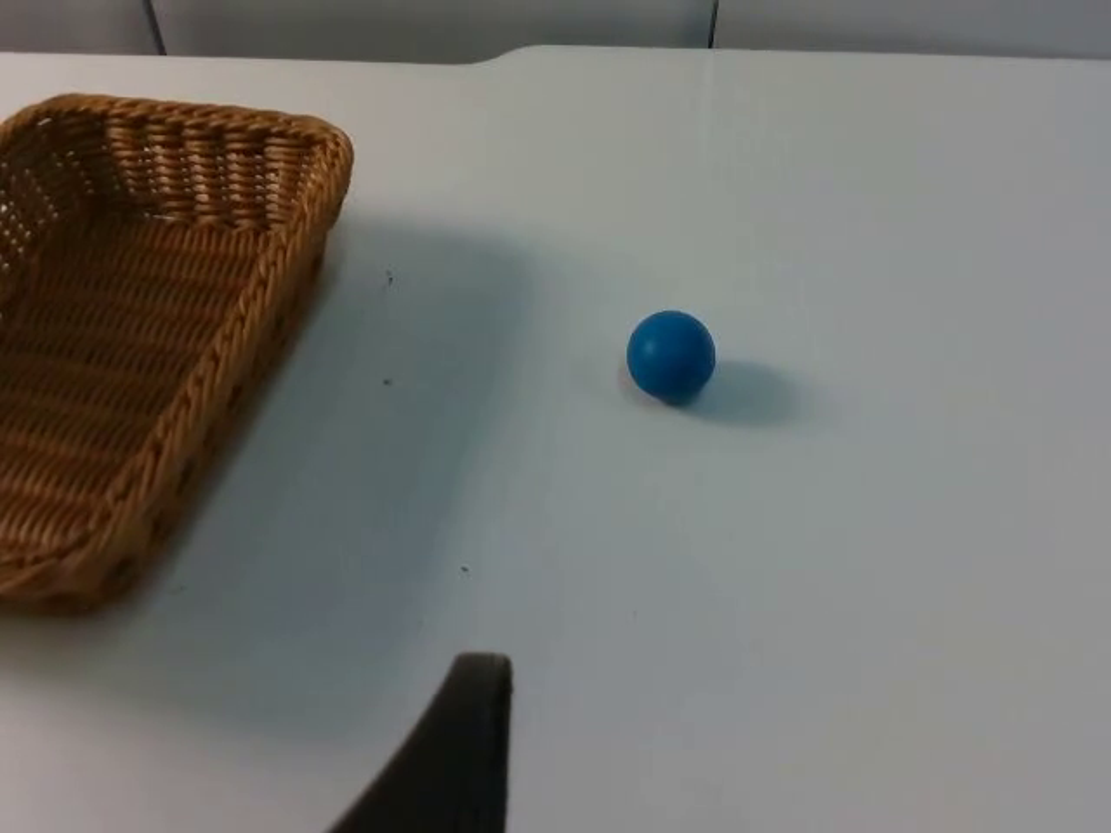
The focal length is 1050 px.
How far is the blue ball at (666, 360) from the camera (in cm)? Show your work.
True size ≈ 4.2 cm
Opposite edges: (645, 393), (695, 318)
Size in the image = √((695 - 645)² + (393 - 318)²) = 90 px
Distance = focal length × true size / size in the image = 1050 × 4.2 / 90 = 49.0 cm
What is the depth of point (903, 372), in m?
0.523
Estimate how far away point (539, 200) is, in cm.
60.6
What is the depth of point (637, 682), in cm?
41.6
